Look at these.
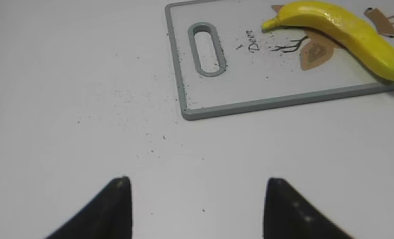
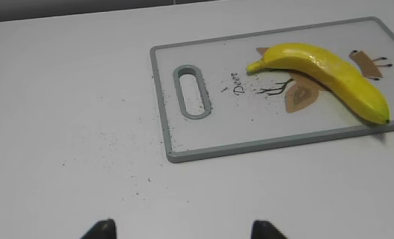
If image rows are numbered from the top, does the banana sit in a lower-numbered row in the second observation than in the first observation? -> no
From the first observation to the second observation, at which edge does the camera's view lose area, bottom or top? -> bottom
